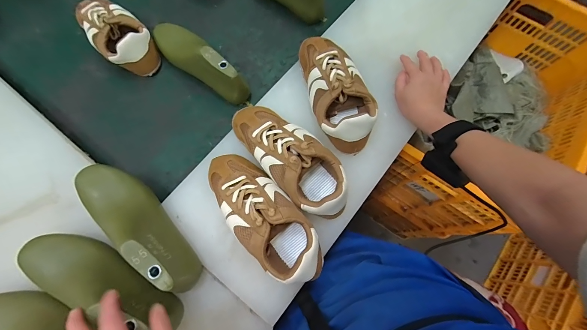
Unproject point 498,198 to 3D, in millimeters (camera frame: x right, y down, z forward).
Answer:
(233, 38, 304)

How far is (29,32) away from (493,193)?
87.7cm

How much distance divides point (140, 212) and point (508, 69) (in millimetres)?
1028

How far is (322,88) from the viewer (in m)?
0.433

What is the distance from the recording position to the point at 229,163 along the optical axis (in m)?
0.403

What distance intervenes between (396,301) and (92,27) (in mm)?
694

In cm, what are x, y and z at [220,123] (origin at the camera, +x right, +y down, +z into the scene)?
(-13.7, -7.8, 50.2)

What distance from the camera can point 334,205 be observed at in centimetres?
35.2

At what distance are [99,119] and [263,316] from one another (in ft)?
1.500

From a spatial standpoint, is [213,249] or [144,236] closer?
[144,236]

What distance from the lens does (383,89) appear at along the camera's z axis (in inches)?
18.77

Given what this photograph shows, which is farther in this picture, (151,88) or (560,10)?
(560,10)

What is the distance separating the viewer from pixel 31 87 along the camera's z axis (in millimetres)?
513

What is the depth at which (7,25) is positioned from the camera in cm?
56.6

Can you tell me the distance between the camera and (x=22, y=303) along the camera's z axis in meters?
0.336

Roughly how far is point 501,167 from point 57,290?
558mm

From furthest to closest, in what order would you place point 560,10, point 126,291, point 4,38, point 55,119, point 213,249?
1. point 560,10
2. point 4,38
3. point 55,119
4. point 213,249
5. point 126,291

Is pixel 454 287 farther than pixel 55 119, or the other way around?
pixel 55 119

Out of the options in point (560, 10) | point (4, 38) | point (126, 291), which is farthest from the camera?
point (560, 10)

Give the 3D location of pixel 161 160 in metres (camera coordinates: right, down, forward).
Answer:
(-0.237, -0.007, 0.480)

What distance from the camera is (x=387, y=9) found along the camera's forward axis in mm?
531

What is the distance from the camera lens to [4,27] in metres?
0.564

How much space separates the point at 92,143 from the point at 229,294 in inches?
14.61
